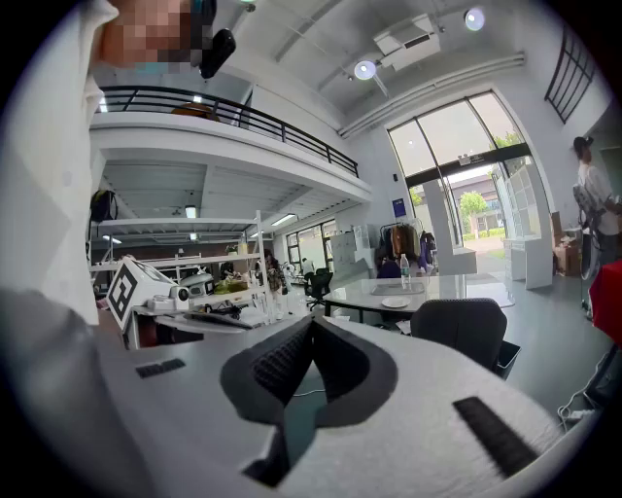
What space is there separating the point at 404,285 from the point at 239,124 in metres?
3.265

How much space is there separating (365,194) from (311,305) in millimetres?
3371

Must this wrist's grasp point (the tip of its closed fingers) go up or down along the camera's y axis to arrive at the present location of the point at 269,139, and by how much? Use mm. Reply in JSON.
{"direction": "up", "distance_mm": 1542}

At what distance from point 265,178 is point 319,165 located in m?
1.049

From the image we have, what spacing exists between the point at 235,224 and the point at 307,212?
12.269ft

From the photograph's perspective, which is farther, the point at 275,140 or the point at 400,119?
the point at 400,119

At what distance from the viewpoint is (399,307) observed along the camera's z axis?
637 millimetres

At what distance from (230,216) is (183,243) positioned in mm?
2237

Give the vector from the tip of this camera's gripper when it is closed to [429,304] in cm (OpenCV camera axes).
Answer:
(46.9, 19.9, 35.7)

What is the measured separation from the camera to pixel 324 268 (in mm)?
3311

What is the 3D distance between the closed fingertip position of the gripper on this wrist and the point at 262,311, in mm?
2067

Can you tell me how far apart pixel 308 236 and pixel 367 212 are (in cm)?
262.1

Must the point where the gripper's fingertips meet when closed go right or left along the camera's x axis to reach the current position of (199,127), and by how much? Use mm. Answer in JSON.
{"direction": "left", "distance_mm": 1299}

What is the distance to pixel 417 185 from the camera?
329.5 cm

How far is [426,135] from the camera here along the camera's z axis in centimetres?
288.6

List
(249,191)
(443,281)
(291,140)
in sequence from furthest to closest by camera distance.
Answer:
(249,191), (291,140), (443,281)

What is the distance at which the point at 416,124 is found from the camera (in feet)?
9.892

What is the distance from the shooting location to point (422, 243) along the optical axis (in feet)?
9.474

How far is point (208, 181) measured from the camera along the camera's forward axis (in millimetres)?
1946

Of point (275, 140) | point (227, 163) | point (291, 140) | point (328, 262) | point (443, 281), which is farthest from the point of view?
point (328, 262)

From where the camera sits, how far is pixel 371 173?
3.955 m

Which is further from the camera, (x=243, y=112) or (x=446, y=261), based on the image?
(x=243, y=112)

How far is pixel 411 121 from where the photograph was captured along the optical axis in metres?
3.084

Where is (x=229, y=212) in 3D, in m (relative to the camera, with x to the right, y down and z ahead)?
(-2.350, -0.823, 3.766)

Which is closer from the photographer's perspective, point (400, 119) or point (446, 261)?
point (446, 261)

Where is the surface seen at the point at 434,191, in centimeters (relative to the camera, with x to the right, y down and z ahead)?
(190.5, -78.8, 182.0)

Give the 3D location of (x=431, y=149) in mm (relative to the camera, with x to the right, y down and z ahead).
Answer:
(3159, -2449, 2834)
